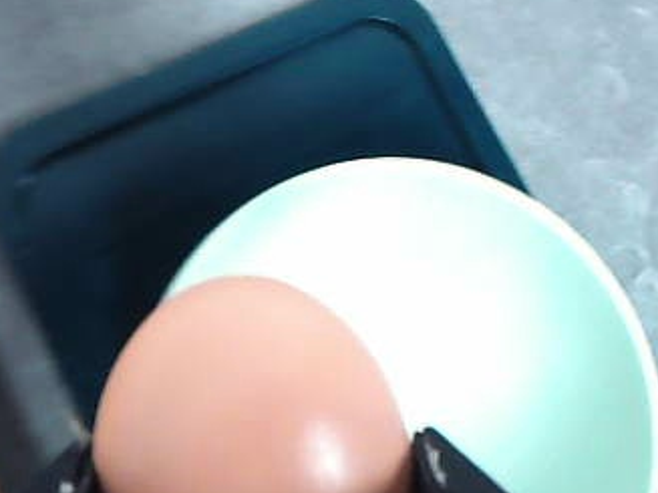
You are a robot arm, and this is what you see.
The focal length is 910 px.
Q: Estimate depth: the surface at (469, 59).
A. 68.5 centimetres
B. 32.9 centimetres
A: B. 32.9 centimetres
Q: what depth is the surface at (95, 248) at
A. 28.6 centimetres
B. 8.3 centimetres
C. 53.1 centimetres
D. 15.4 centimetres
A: A. 28.6 centimetres
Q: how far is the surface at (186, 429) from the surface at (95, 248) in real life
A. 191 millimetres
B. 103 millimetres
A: A. 191 millimetres
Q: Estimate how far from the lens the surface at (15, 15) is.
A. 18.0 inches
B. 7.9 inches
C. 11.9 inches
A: C. 11.9 inches
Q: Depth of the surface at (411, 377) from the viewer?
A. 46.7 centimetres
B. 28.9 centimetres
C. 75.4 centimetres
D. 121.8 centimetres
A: B. 28.9 centimetres
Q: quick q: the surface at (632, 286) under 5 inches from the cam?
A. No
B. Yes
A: A. No
